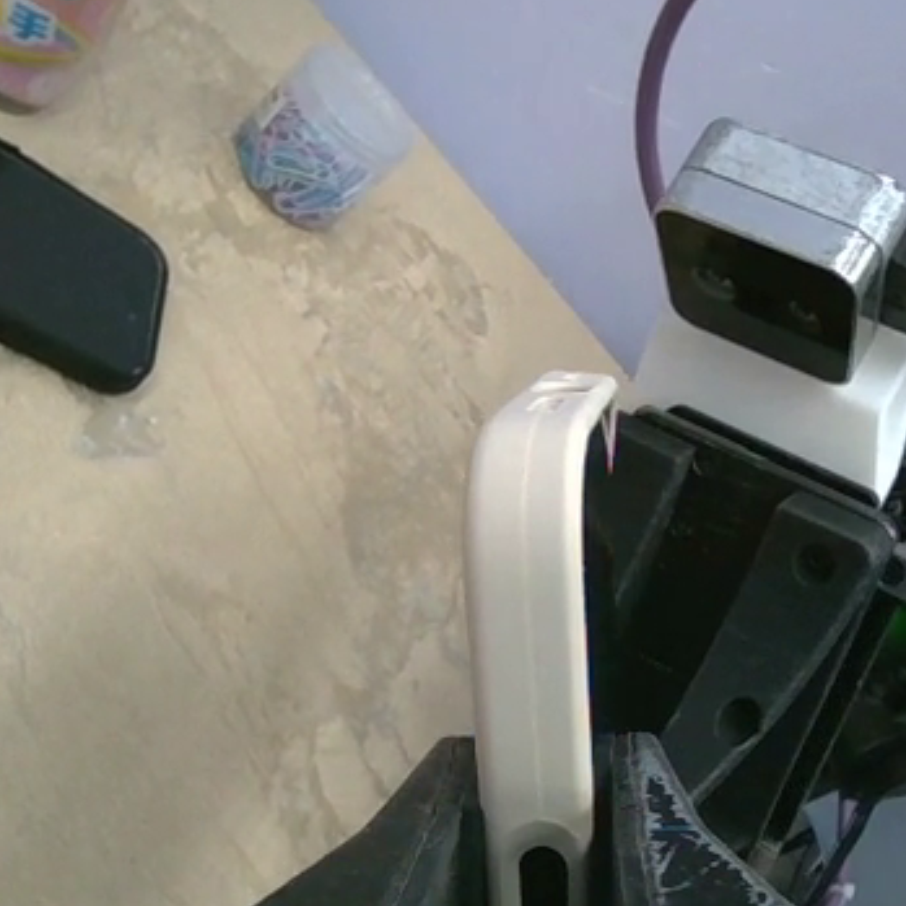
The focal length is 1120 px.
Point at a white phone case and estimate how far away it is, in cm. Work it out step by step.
Pixel: (528, 590)
Edge pixels: (477, 775), (594, 779)
Span in the image = √((594 - 477)² + (779 - 775)²) = 117 px
Actual span ≈ 1.2 cm
Depth = focal length × actual span / span in the image = 1120 × 1.2 / 117 = 11.5 cm
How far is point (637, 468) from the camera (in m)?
0.222
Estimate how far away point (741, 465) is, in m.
0.225
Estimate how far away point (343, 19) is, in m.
0.642
